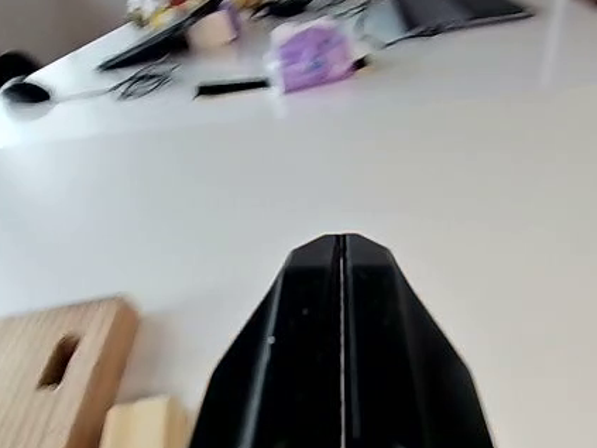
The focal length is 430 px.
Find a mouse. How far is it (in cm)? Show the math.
Pixel: (20, 91)
Edges: (0, 91), (48, 91)
Size in the image = 48 - 0 = 48 px
Actual size ~ 8.7 cm
Distance = focal length * actual size / size in the image = 430 * 8.7 / 48 = 77.9 cm
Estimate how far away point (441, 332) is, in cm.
6.9
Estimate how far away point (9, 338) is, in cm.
27.4
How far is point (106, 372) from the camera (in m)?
0.26
